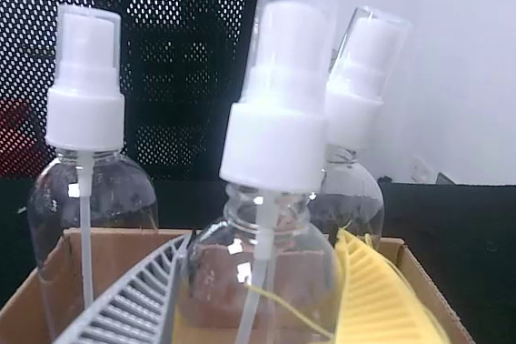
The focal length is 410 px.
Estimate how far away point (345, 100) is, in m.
0.118
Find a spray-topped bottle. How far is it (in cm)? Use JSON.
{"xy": [347, 202], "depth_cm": 13.6}
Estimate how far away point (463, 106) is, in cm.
122.9
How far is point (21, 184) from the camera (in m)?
0.365
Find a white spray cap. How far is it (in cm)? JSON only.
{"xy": [84, 97], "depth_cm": 12.0}
